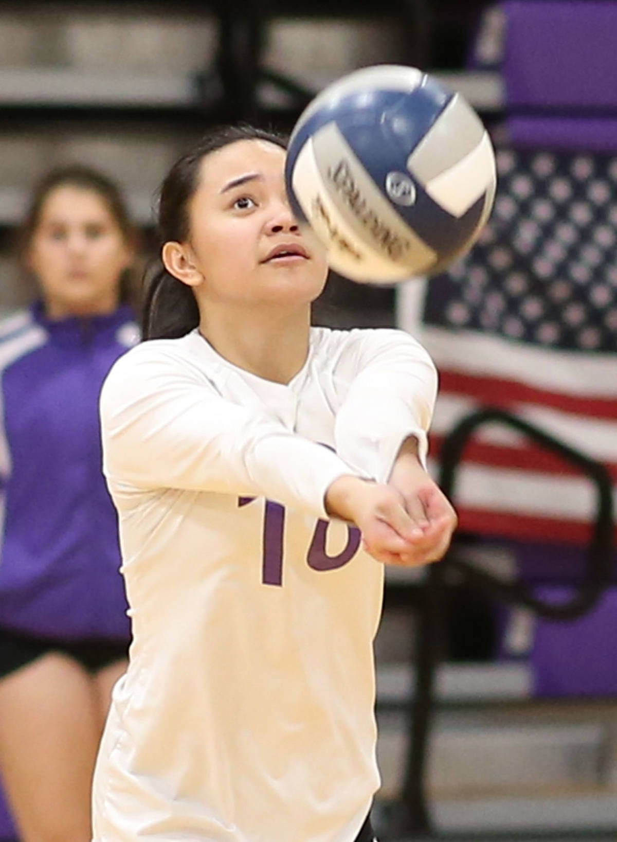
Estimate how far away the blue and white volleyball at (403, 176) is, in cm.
564.1
